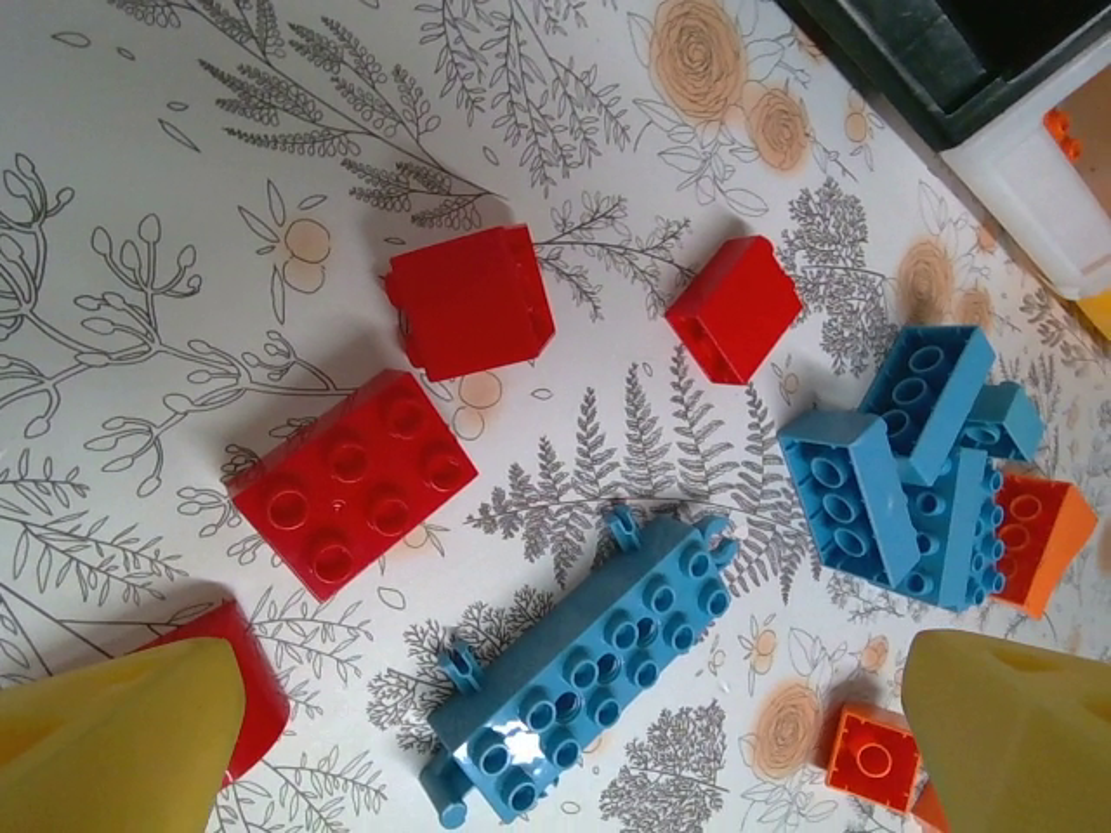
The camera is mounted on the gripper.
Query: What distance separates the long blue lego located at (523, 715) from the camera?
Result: 180 mm
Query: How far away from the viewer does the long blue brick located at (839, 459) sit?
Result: 237 mm
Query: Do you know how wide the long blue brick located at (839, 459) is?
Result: 38 mm
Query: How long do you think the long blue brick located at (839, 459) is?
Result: 68 mm
